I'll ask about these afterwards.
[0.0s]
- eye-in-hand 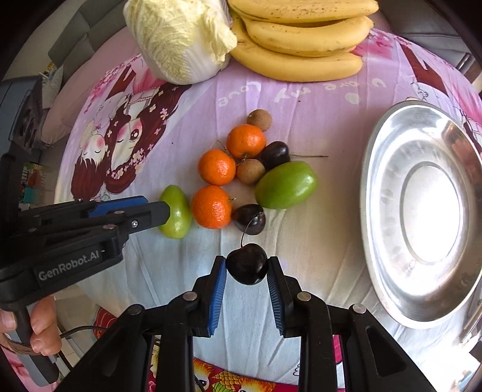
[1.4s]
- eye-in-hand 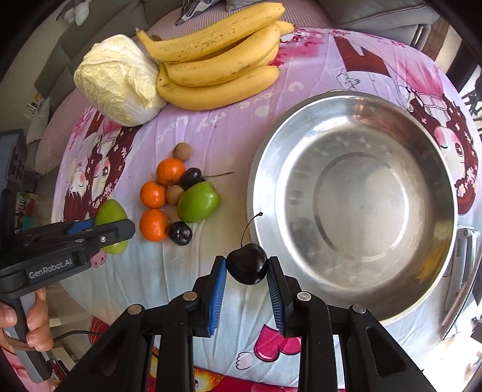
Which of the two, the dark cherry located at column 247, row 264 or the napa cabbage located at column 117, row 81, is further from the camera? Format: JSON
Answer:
{"value": "napa cabbage"}
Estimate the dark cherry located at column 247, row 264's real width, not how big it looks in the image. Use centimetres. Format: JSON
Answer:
{"value_cm": 2.7}
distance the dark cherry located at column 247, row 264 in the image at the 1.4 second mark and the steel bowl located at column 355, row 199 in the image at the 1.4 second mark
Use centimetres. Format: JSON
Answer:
{"value_cm": 12.9}
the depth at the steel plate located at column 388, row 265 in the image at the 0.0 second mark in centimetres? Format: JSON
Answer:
{"value_cm": 13.1}
